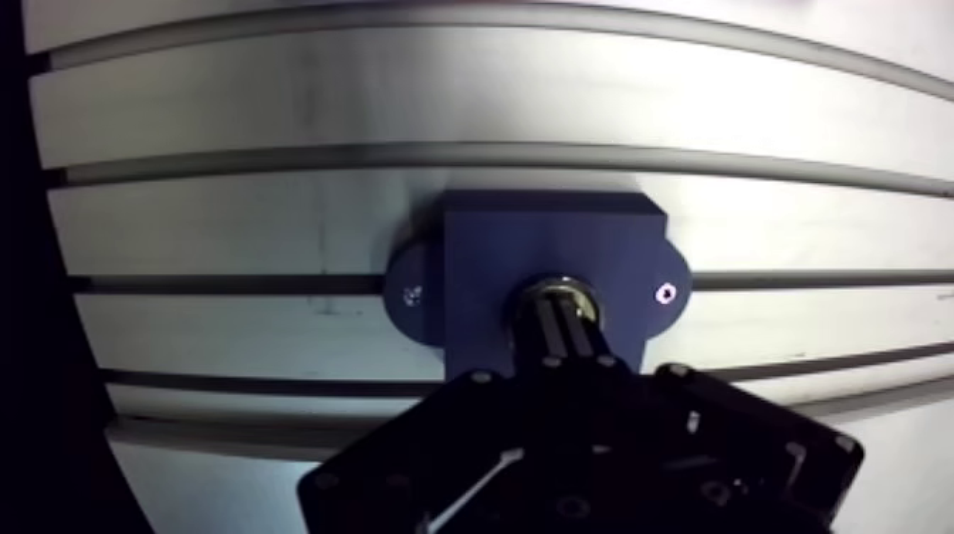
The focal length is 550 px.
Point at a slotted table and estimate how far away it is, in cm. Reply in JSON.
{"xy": [213, 127], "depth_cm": 17.8}
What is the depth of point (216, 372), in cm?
22.3
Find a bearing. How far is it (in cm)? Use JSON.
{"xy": [558, 287], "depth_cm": 17.7}
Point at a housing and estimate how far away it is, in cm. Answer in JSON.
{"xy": [476, 263], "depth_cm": 17.7}
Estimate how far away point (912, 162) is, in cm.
18.6
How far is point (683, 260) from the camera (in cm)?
19.6
